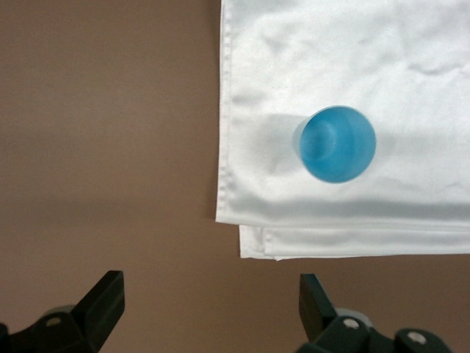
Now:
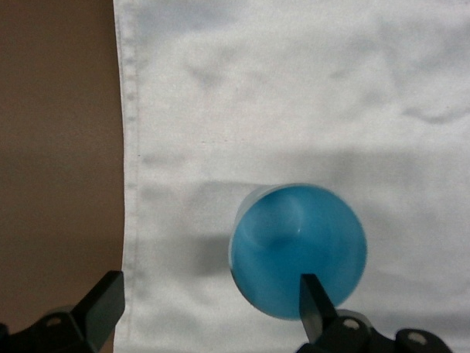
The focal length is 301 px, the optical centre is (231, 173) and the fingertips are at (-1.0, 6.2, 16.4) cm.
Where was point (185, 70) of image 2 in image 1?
[261, 39]
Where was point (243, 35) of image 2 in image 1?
[301, 14]
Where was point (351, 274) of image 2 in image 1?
[366, 159]
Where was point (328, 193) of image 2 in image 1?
[354, 111]
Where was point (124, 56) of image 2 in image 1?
[224, 30]
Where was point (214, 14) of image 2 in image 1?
[282, 1]
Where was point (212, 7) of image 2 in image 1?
out of view
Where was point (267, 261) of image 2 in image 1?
[313, 164]
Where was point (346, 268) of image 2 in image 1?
[363, 157]
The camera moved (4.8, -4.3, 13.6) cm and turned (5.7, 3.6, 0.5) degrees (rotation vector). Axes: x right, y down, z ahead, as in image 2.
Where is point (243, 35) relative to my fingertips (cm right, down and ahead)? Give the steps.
In image 1: (301, 14)
Lens distortion: small
With the camera's turn undone = (301, 14) rotated by (-5.7, -3.6, -0.5) degrees = (277, 52)
Parallax in x = 277 - 243 = 34 px
Pixels from centre = 277 - 231 = 46 px
Depth = (focal length × move right - pixels from centre × move ahead) / parallax = (301 × 4.8 - 46 × 13.6) / 34 = (1444.8 - 625.6) / 34 = 819.2 / 34 = 24.1 cm
Right of the camera ≈ 1.0 cm
Down from the camera ≈ -11.2 cm
Offset = (right, down, depth) - fingertips = (1.0, -11.2, 24.1) - (-1.0, 6.2, 16.4) = (2.0, -17.4, 7.7) cm
Would closing now pinch that exact spot? no
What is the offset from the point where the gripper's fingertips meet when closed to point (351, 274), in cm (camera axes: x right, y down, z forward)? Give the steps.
In image 1: (366, 159)
Lens distortion: small
With the camera's turn undone = (366, 159) rotated by (-5.7, -3.6, -0.5) degrees = (344, 188)
Parallax in y = 188 - 274 = -86 px
Pixels from centre = 188 - 173 = 15 px
Depth = (focal length × move down - pixels from centre × move ahead) / parallax = (301 × (-4.3) - 15 × 13.6) / (-86) = (-1294.3 - 204) / (-86) = -1498.3 / (-86) = 17.4 cm
Right of the camera = (x - centre x) × depth / focal length = (351 - 231) × 17.4 / 301 = 6.9 cm
Down from the camera = (y - centre y) × depth / focal length = (274 - 173) × 17.4 / 301 = 5.8 cm
Offset = (right, down, depth) - fingertips = (6.9, 5.8, 17.4) - (-1.0, 6.2, 16.4) = (7.9, -0.4, 1.0) cm
Would closing now pinch that exact spot? no
